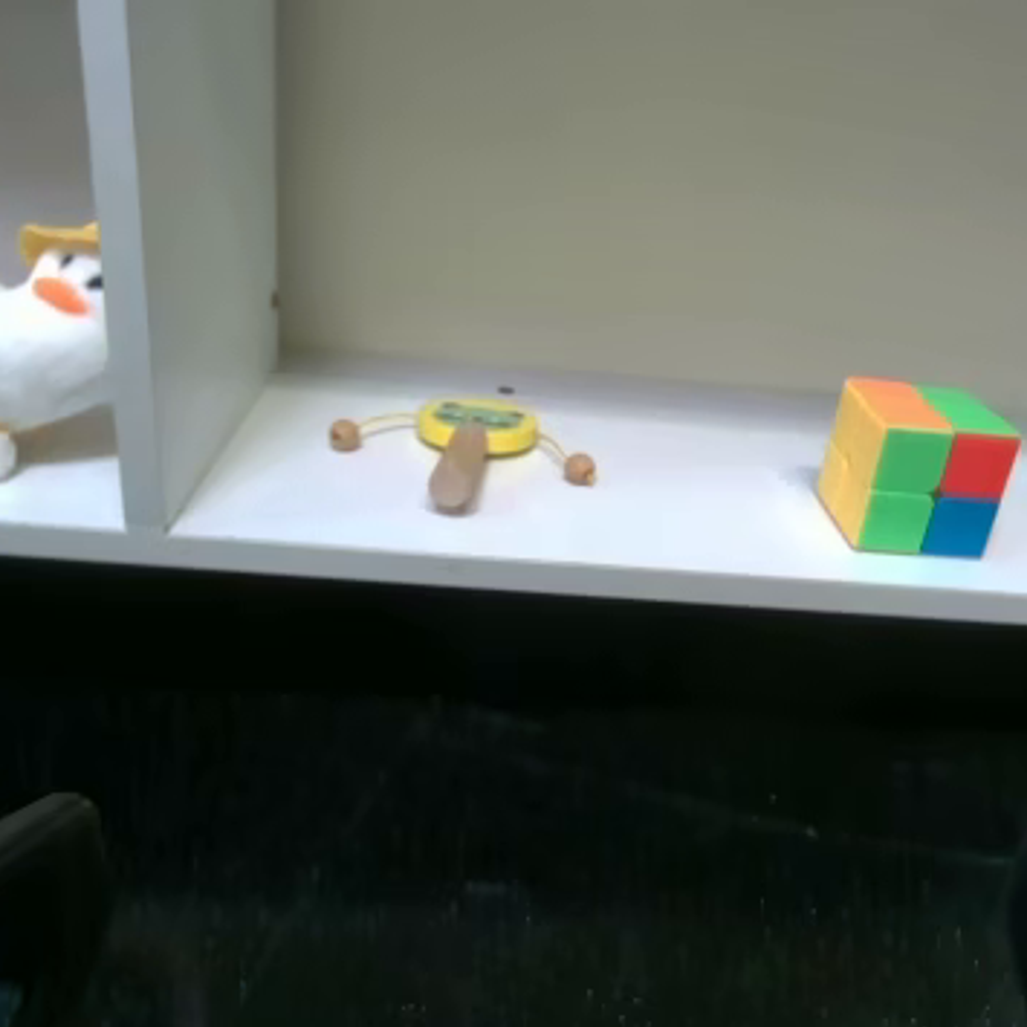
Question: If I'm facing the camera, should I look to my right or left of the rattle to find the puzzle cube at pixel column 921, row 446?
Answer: left

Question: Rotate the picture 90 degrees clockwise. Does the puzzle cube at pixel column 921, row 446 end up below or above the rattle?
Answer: below

